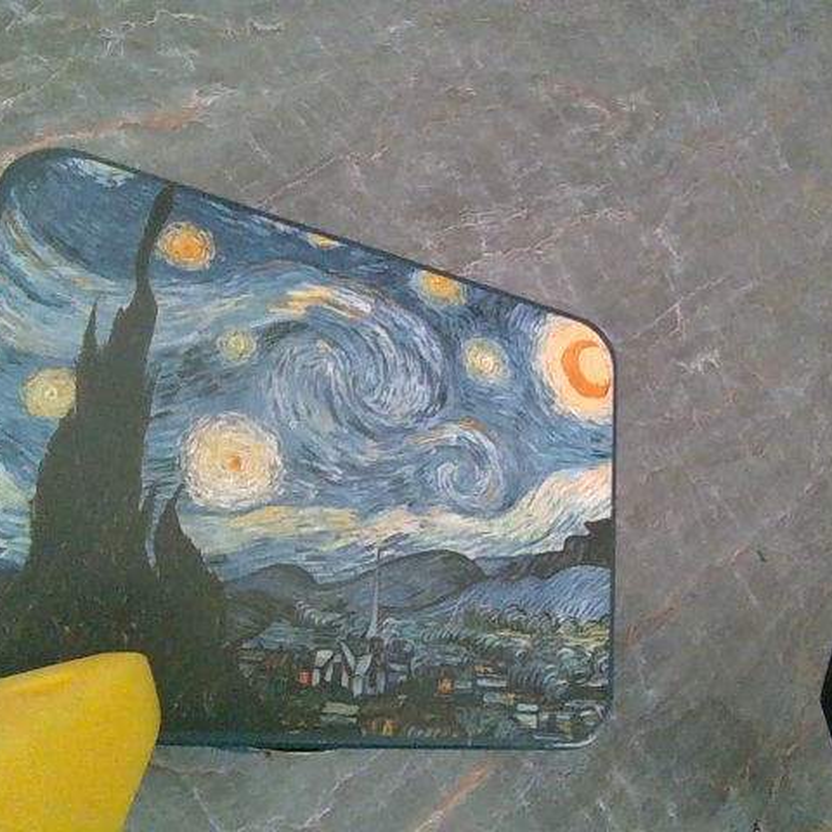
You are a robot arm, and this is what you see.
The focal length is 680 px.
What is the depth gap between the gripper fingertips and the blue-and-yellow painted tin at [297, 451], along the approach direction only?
0.077 meters ahead.
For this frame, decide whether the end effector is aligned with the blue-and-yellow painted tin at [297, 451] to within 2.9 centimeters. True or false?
False.
